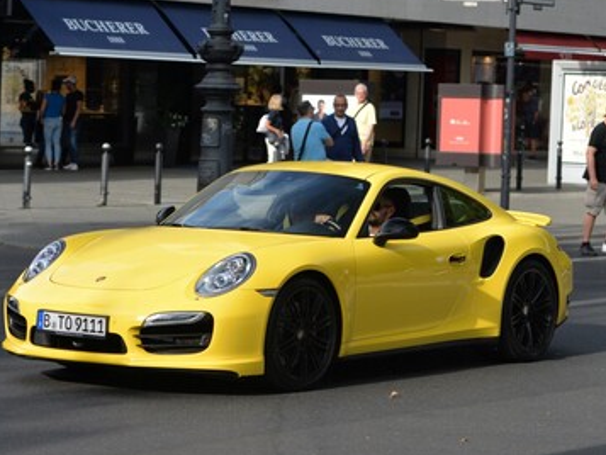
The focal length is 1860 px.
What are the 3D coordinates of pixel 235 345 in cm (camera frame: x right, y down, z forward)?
(-37, 64, 1008)

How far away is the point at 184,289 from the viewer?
10.1 meters

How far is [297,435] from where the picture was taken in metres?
9.16

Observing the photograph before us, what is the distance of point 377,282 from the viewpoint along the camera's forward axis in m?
11.1

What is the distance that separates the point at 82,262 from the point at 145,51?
2404cm

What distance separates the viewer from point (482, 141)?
104 ft

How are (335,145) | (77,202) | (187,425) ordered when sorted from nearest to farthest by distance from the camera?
1. (187,425)
2. (335,145)
3. (77,202)

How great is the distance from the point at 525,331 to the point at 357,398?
2.20 meters

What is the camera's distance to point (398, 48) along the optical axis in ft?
136

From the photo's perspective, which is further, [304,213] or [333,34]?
[333,34]

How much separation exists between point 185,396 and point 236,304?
2.08 feet

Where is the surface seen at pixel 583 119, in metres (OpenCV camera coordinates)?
(5.43, -2.09, 36.29)

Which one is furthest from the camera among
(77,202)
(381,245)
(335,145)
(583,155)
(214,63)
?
(583,155)

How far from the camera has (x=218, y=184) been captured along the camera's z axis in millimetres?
11962

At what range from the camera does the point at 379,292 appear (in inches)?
437

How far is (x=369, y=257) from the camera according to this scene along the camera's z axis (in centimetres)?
1105

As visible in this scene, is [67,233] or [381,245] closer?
[381,245]

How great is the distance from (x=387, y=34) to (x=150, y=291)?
32.0m

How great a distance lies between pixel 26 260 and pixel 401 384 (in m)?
8.92

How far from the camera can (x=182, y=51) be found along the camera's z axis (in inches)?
1383

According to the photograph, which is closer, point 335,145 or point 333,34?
point 335,145

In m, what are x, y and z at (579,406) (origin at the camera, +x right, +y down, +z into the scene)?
(1.55, 1.01, 10.54)

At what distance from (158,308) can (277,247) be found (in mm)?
890
